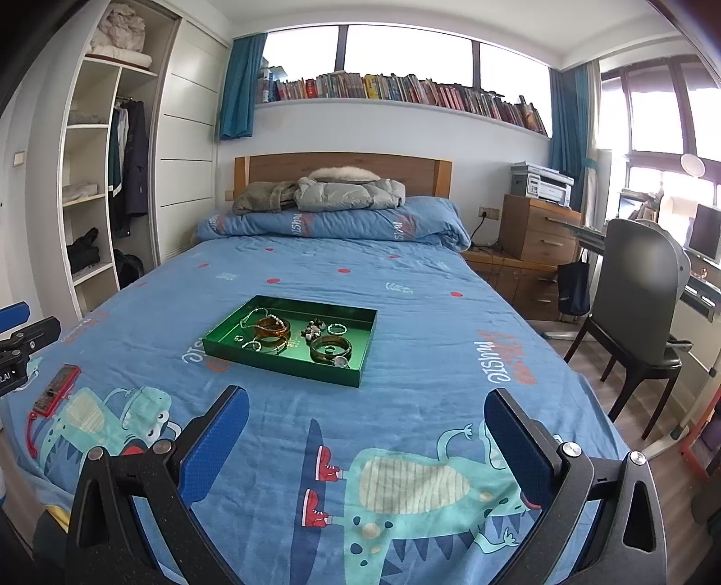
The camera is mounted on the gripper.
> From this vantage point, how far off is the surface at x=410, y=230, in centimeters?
142 cm
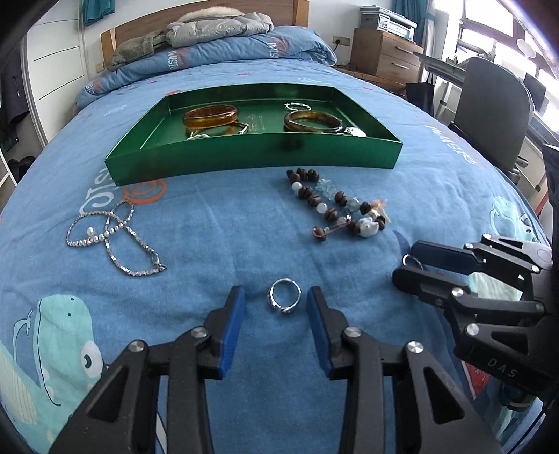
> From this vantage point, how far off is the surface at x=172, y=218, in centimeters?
15 cm
